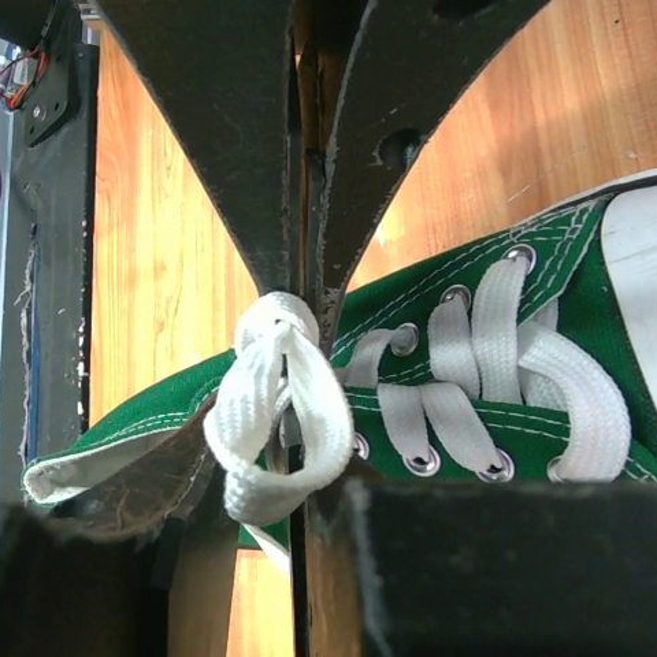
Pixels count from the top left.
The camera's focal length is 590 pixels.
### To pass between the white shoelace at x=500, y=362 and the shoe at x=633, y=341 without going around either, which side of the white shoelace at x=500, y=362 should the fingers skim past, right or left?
Right.

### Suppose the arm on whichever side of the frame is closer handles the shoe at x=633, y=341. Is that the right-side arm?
Yes.

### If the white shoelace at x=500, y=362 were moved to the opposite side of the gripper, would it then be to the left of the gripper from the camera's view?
Yes.

